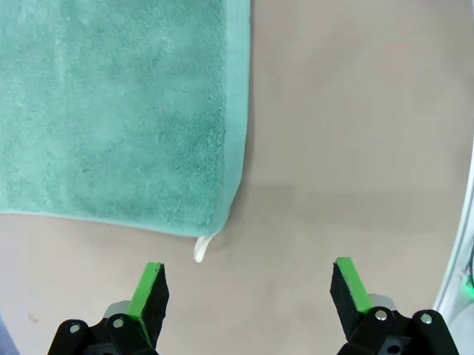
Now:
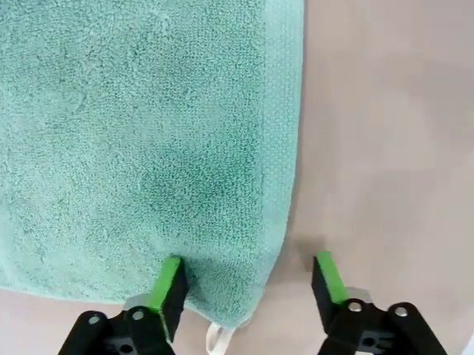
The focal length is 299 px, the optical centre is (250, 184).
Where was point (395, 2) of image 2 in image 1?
[314, 14]
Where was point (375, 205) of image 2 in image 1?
[306, 153]
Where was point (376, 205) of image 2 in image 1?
[307, 153]
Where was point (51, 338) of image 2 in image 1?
[90, 254]
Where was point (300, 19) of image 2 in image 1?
[246, 36]
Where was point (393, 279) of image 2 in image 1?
[332, 216]
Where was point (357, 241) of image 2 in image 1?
[295, 179]
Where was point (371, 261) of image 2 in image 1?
[309, 197]
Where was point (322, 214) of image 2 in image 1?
[267, 158]
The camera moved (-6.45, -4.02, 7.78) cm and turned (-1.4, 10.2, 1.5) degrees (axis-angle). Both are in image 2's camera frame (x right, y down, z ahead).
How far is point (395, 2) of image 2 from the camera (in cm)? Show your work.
Same point in image 1: (314, 14)
Lens distortion: too large to triangulate
Depth by eye ~ 11.9 cm
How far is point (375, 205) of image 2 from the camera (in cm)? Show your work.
Same point in image 1: (306, 153)
Lens distortion: too large to triangulate
Depth by eye ~ 14.8 cm
